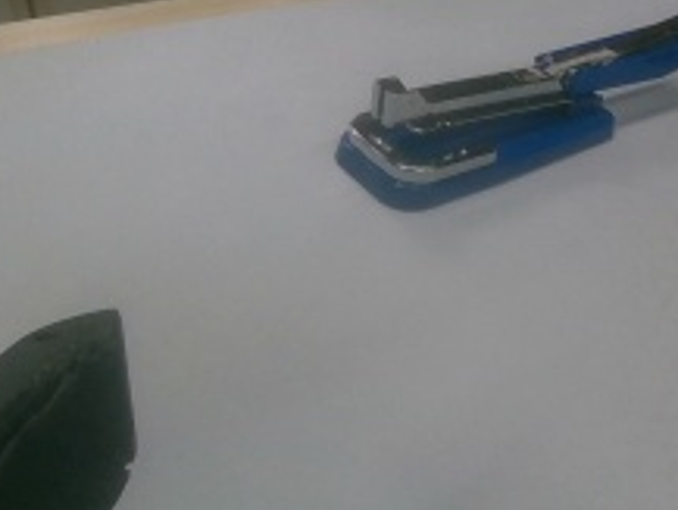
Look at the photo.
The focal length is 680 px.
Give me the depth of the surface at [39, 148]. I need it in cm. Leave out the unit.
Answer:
29.8
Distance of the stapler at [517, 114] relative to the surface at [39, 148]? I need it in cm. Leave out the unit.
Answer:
20.7
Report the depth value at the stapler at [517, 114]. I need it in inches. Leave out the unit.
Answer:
11.7
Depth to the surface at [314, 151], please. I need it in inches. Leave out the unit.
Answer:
12.1
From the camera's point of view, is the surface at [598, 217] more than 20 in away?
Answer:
No
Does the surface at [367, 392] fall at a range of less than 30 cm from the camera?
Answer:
Yes
